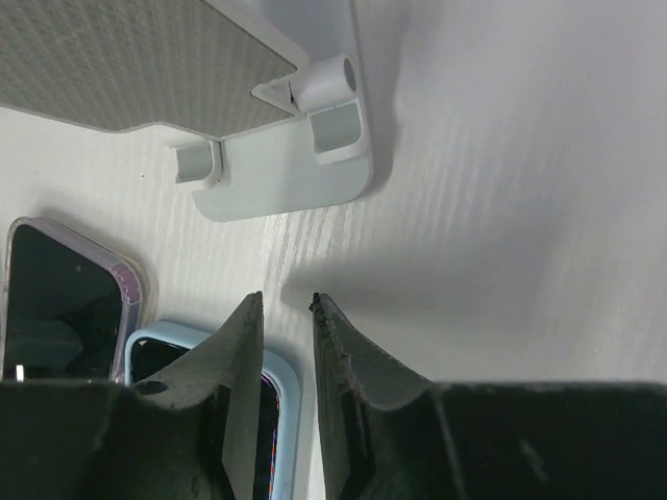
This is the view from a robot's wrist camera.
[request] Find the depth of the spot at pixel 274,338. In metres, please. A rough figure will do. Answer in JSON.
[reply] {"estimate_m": 0.16}
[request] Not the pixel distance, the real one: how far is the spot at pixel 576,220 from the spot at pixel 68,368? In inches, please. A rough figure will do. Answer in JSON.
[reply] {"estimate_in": 8}
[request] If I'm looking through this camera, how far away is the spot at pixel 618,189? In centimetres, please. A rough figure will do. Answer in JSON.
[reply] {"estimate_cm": 12}
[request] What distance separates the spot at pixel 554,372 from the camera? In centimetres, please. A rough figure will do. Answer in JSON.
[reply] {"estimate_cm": 13}
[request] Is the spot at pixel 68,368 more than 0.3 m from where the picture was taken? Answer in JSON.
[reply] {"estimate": false}
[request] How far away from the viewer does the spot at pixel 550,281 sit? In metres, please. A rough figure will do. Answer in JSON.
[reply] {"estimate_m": 0.13}
